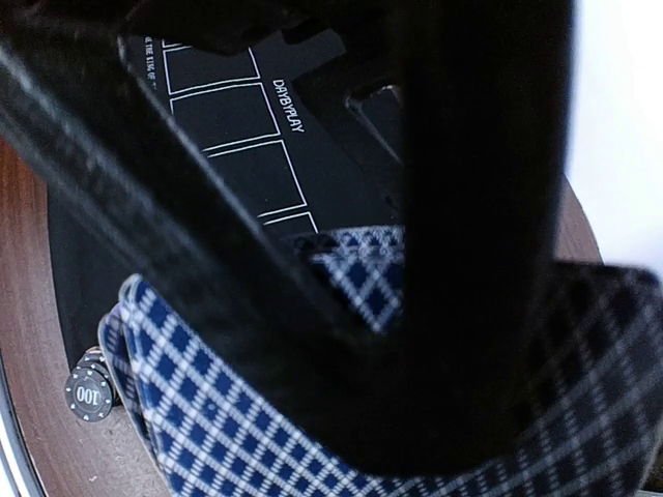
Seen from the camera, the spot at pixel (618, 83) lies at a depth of 330 millimetres.
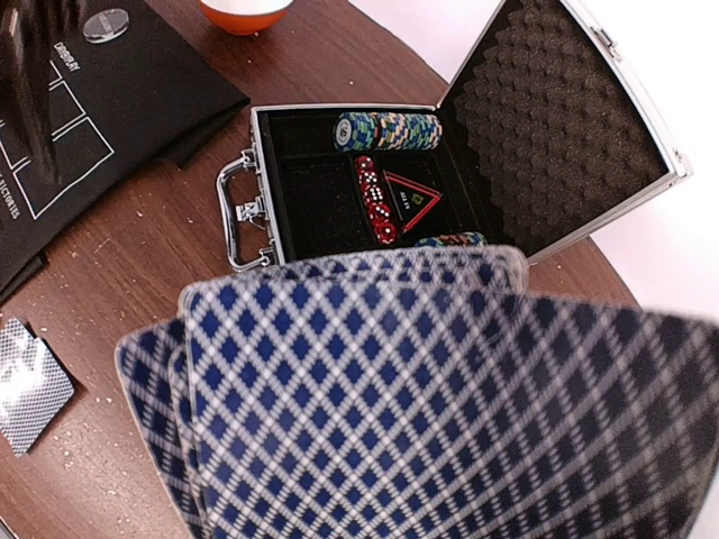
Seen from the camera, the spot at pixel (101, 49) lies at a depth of 315 millimetres.
